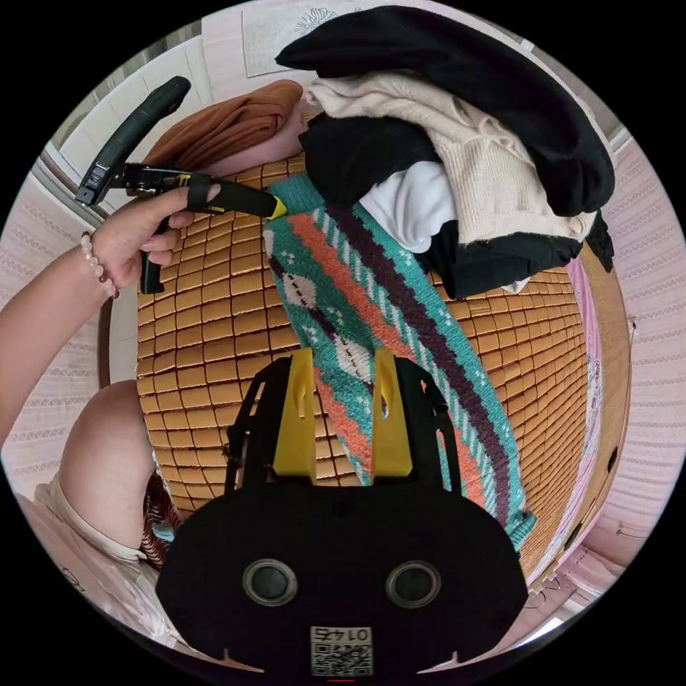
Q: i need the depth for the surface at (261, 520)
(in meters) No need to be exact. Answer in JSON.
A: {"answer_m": 0.04}
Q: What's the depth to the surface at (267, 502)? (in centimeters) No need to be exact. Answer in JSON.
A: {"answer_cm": 4}
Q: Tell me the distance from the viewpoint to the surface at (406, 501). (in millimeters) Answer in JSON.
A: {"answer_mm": 44}
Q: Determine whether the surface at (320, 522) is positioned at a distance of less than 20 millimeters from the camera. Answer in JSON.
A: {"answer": false}
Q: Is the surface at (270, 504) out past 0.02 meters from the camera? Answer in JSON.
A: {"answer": true}
